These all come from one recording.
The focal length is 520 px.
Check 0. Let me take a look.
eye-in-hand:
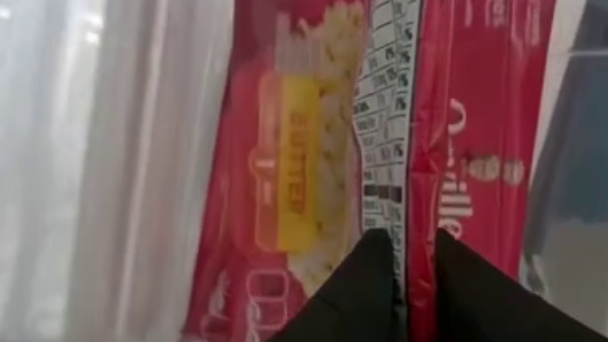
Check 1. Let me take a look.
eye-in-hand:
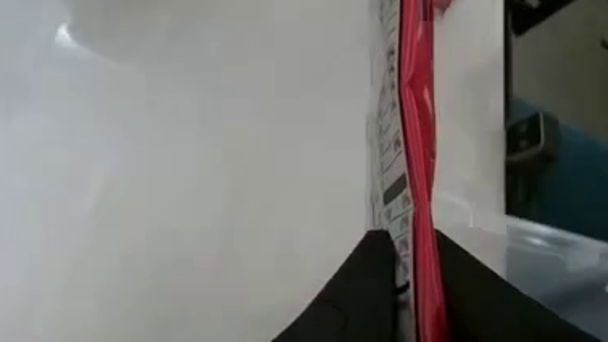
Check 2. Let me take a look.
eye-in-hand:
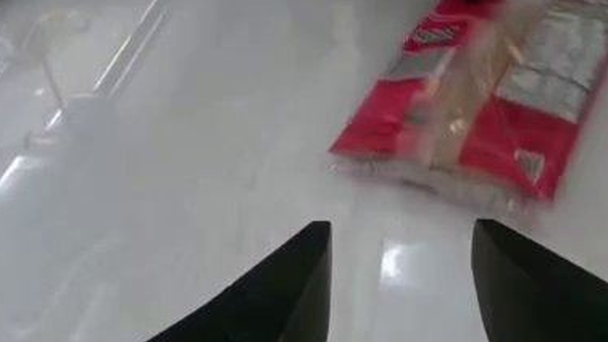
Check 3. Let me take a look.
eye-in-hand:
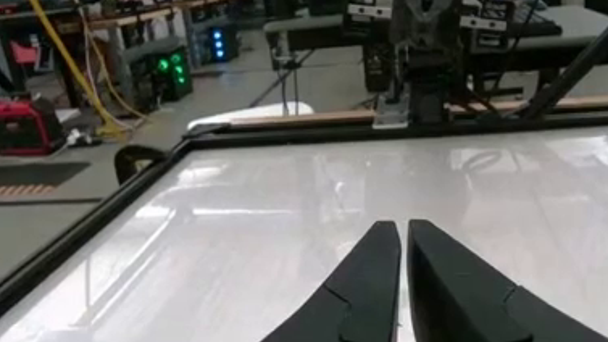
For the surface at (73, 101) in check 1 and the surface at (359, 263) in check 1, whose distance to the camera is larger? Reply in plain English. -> The surface at (73, 101) in check 1 is farther.
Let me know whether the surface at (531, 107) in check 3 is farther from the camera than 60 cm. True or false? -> true
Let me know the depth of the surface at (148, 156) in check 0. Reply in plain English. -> Around 26.0 cm.
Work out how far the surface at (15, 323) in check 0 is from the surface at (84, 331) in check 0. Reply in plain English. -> About 3.0 cm apart.
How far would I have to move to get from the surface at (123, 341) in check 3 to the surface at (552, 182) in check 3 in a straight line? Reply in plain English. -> About 43.6 cm, straight-line.
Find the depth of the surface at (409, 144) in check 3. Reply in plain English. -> The surface at (409, 144) in check 3 sits about 71.8 cm away.
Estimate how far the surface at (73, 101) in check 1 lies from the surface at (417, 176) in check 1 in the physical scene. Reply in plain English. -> Roughly 28.7 cm.
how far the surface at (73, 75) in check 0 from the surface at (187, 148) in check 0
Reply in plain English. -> ~6.0 cm
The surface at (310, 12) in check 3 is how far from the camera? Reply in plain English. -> 116.2 cm, roughly.
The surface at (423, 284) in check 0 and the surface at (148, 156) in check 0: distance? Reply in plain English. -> I'd say 20.4 cm.
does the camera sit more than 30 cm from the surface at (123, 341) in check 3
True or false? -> true
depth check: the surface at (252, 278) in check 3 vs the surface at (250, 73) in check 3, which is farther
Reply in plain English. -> It's the surface at (250, 73) in check 3.
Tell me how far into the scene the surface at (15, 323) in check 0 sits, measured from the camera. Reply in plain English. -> Looks like 25.9 cm.
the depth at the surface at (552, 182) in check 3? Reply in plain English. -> The camera is 53.8 cm from the surface at (552, 182) in check 3.
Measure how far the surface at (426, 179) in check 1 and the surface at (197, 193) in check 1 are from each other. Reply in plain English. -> I get 26.8 cm.
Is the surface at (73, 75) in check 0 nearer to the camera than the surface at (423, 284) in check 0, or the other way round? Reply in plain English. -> I'd say the surface at (423, 284) in check 0.
